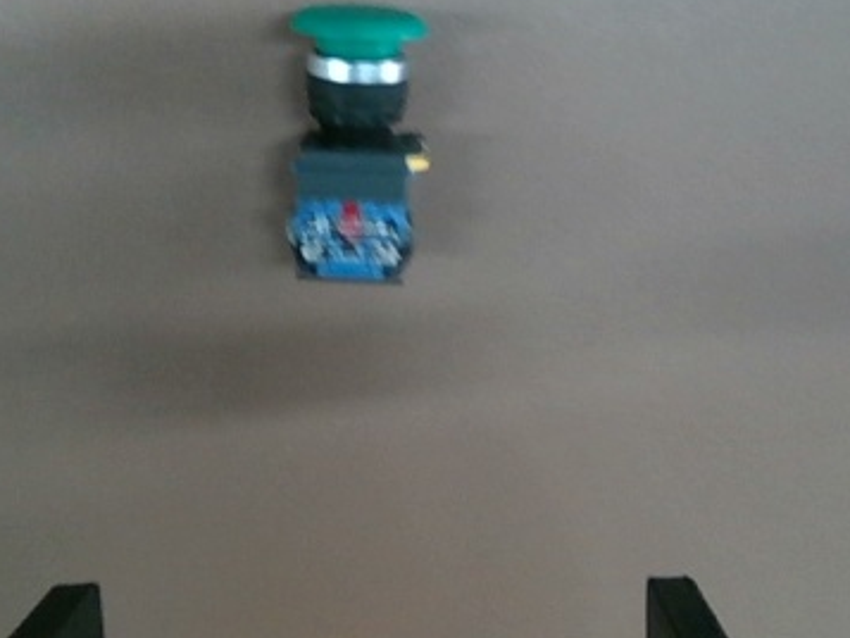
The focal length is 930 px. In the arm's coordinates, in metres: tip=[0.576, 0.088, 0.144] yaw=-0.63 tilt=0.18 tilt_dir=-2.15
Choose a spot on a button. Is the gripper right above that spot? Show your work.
Button: pixel (353, 151)
Going straight down, the gripper lands at: (395, 310)
Error right in the image ≈ -0.010 m
Error up in the image ≈ 0.060 m
Image right, in the arm's axes = (cos(yaw), sin(yaw)) = (cos(-0.63), sin(-0.63)) = (0.808, -0.589)
Image up, in the arm's axes = (-sin(yaw), cos(yaw)) = (0.589, 0.808)
Move = error right × image right + error up × image up = -0.010 × (0.808, -0.589) + 0.060 × (0.589, 0.808) = (0.027, 0.054) m
New position = tip + move = (0.576, 0.088) + (0.027, 0.054) = (0.603, 0.142) m
Length of the move = √(0.027² + 0.054²) = 0.060 m
Lined up (within 0.02 m)? 0.060 ≥ 0.02, so no
